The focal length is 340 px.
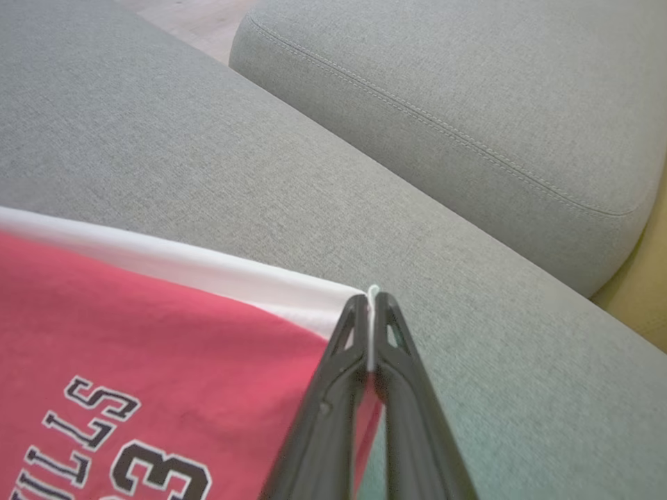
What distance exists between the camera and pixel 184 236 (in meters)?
0.198

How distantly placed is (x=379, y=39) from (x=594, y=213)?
0.302 meters

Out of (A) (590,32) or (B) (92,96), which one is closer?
(B) (92,96)

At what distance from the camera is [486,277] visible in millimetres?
210

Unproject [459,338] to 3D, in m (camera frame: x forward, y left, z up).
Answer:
(0.176, -0.068, -0.048)

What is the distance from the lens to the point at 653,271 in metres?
0.303

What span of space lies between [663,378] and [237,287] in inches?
10.15

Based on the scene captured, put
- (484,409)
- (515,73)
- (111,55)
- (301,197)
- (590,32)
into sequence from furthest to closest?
(590,32) > (515,73) > (111,55) > (301,197) > (484,409)

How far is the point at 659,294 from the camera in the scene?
0.291m

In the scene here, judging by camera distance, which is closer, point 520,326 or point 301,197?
point 520,326

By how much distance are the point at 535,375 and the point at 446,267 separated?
79mm

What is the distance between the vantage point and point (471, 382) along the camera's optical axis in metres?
0.161

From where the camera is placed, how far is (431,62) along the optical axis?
385 mm

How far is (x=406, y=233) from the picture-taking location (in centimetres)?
22.3

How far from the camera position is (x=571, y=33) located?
0.449 metres

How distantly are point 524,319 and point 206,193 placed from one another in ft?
0.683

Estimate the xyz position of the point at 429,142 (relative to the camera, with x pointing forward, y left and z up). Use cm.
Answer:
(36.2, -10.1, 11.3)

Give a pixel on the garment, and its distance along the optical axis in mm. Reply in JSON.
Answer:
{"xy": [96, 320], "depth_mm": 156}
